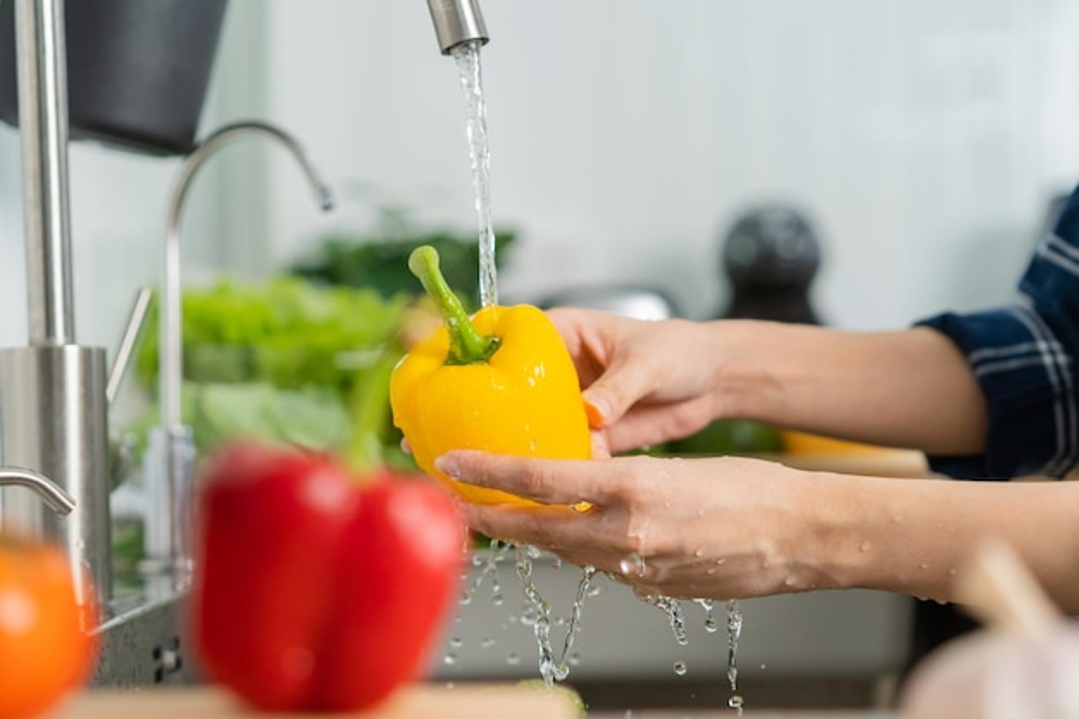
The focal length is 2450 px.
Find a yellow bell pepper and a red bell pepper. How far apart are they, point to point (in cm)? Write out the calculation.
Yellow bell pepper: pixel (486, 387), depth: about 115.7 cm
Red bell pepper: pixel (318, 578), depth: about 76.0 cm
Difference in the image plane: about 7.0 cm
Depth difference = 115.7 - 76.0 = 39.7 cm
Distance = sqrt(difference in the image plane^2 + depth difference^2) = sqrt(7.0^2 + 39.7^2) = 40.3 cm
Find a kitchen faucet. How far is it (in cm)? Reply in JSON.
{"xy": [169, 369], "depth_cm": 141.3}
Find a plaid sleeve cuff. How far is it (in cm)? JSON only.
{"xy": [1016, 393], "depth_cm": 136.6}
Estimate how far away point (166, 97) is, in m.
1.280
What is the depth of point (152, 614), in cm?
123.1
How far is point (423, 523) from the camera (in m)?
0.762
